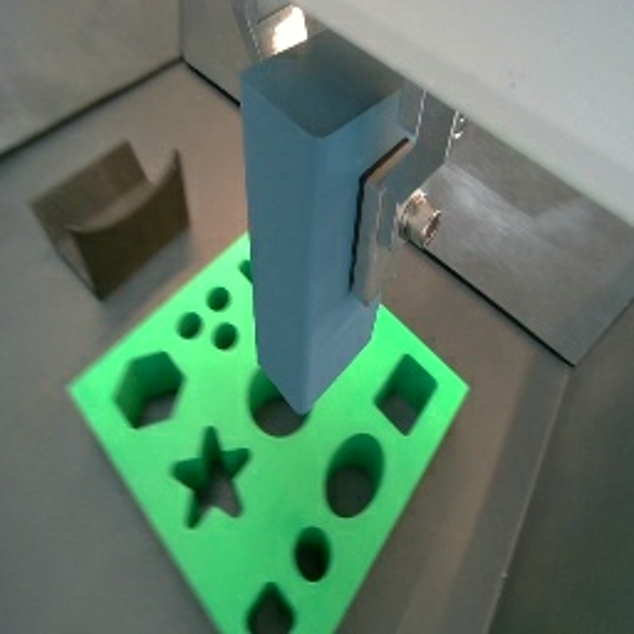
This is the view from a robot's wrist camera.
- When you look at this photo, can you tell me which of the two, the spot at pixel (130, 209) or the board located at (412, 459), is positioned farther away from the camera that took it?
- The spot at pixel (130, 209)
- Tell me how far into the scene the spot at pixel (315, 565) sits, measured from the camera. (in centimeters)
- 29.8 cm
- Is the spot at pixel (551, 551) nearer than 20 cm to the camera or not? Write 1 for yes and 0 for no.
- 0
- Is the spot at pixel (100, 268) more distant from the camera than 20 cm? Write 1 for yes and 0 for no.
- 1
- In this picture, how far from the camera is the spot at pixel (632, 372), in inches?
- 12.8 in
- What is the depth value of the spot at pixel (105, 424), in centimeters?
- 28.4 cm
